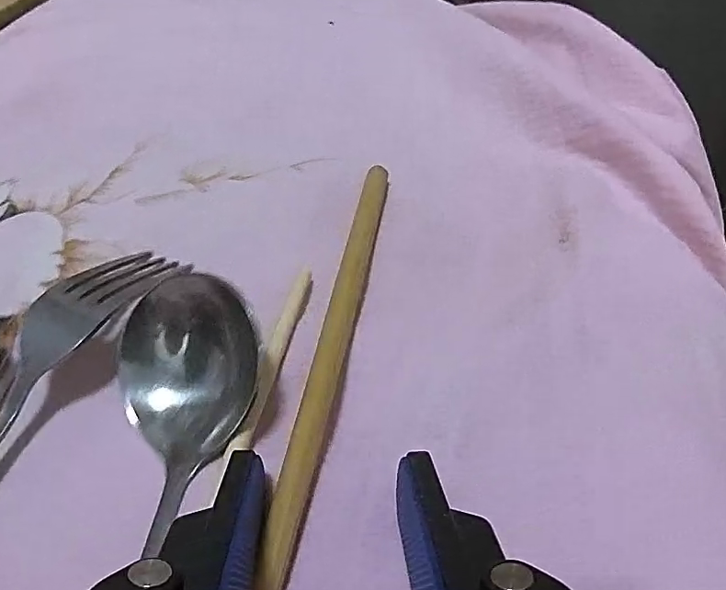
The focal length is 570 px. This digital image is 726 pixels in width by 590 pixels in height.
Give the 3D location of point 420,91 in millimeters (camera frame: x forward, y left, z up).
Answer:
(251, -28, 95)

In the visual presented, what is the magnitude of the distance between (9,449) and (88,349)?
0.04m

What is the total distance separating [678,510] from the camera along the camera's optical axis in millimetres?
118

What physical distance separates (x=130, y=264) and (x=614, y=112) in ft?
0.68

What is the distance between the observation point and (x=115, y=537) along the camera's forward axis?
0.11m

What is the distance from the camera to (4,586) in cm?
9.9

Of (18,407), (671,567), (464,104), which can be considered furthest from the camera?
(464,104)

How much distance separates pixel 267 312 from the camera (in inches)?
6.38

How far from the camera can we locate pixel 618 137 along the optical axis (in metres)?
0.21

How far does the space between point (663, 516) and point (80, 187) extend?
0.23m

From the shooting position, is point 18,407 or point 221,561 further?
point 18,407

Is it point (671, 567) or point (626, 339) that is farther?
point (626, 339)

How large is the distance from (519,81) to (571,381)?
0.16 m

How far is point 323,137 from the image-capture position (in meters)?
0.23

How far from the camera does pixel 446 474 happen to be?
127mm

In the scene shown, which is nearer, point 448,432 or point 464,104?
point 448,432

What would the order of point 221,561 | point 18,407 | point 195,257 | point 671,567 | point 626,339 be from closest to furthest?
point 221,561 < point 671,567 < point 18,407 < point 626,339 < point 195,257

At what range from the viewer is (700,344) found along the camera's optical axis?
157 millimetres

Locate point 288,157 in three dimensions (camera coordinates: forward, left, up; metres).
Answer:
(0.217, 0.029, 0.054)

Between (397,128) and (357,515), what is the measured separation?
164 mm

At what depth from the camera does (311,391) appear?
5.48 inches

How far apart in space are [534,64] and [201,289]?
0.20 metres

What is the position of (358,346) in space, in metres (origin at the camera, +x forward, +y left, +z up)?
(0.154, 0.001, -0.014)
